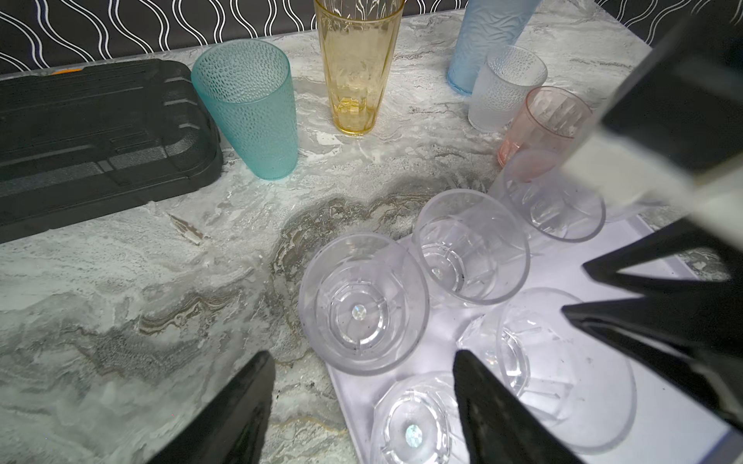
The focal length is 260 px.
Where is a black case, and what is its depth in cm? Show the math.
Position in the image: (109, 134)
Edge pixels: (88, 67), (113, 212)
Size in the image = √((113 − 88)² + (212 − 67)²) = 147 px
Real size ≈ 14.6 cm
Distance from the camera = focal length × real size ÷ size in the image = 260 × 14.6 ÷ 147 = 25.8 cm
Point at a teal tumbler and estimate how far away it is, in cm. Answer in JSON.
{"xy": [241, 74], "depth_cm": 24.8}
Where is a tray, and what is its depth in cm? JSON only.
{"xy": [659, 434], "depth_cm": 22.1}
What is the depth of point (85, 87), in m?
0.260
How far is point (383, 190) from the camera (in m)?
0.312
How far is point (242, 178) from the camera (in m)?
0.305
